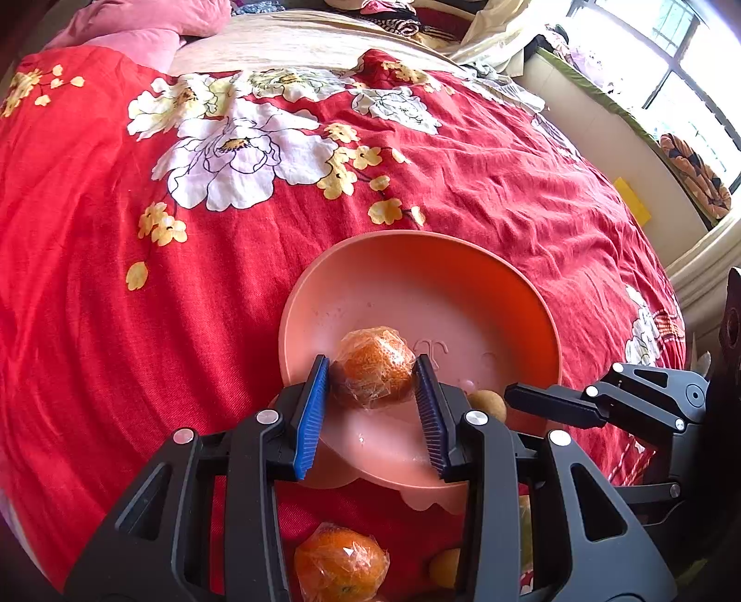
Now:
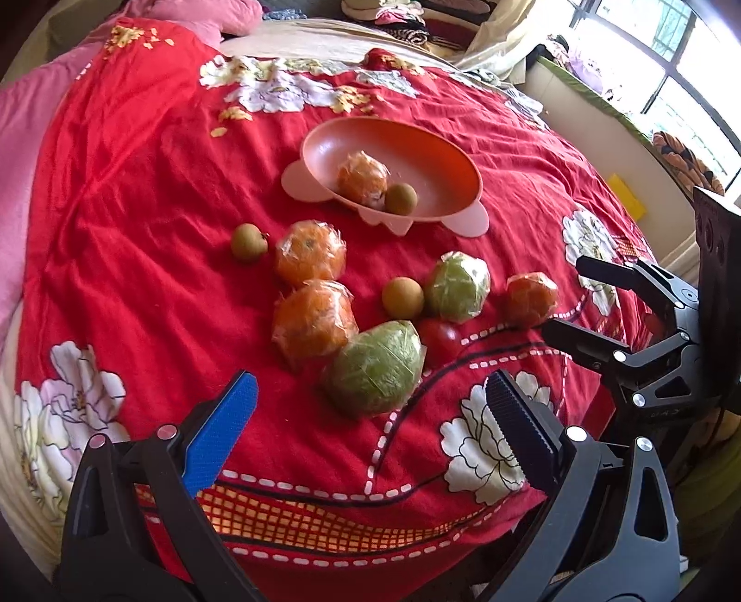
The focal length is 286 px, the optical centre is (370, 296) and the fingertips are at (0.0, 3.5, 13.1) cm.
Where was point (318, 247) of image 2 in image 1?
[359, 592]
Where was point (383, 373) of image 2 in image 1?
out of view
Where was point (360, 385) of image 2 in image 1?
out of view
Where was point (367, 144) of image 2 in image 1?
[391, 287]
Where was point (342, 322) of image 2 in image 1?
out of view
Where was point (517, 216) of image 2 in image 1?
[587, 378]
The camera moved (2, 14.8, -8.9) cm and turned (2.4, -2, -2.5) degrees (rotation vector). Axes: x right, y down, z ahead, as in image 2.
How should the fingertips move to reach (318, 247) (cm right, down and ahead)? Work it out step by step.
Same point in image 1: (359, 592)
Lens distortion: too large to triangulate
Estimated depth ~ 15.2 cm
Right of the camera = (x - centre x) * depth / focal length = (318 - 370) * 15.2 / 286 = -2.8 cm
Down from the camera = (y - centre y) * depth / focal length = (247 - 296) * 15.2 / 286 = -2.6 cm
From the fingertips = (right, down, depth) - fingertips = (-2.8, -2.6, 15.2) - (0.0, 3.5, 13.1) = (-2.8, -6.1, 2.1) cm
Would the fingertips close on that exact spot? no
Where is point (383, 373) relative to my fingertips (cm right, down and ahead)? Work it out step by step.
Same point in image 1: out of view, so can't triangulate
Estimated depth ~ 12.3 cm
Right of the camera = (x - centre x) * depth / focal length = (383 - 370) * 12.3 / 286 = 0.6 cm
Down from the camera = (y - centre y) * depth / focal length = (373 - 296) * 12.3 / 286 = 3.3 cm
From the fingertips = (right, down, depth) - fingertips = (0.6, 3.3, 12.3) - (0.0, 3.5, 13.1) = (0.6, -0.2, -0.8) cm
Would the fingertips close on that exact spot? yes
